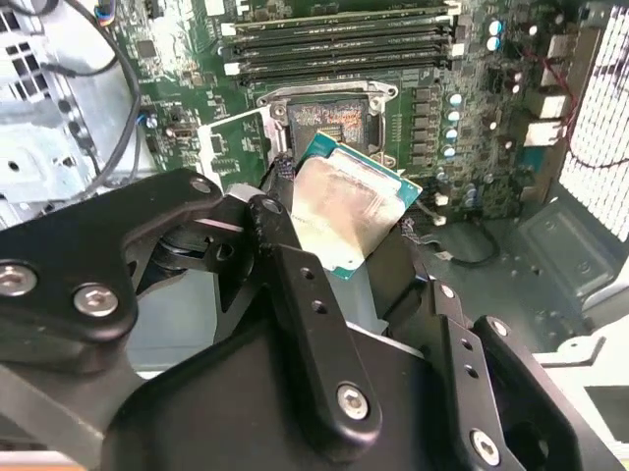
1. Give the 3D distance separating point [408, 77] and point [131, 70]. (Unit: cm) Leave out the unit.
19.3
2. Point [131, 70] or point [366, 242], which one's closer?
point [366, 242]
3. Give the depth of point [244, 93] relative to the camera. (Unit: cm) Leave out the unit.
28.3
4. Compute the depth of point [542, 170] in camera coordinates. (Unit: cm) Leave out the unit.
29.7
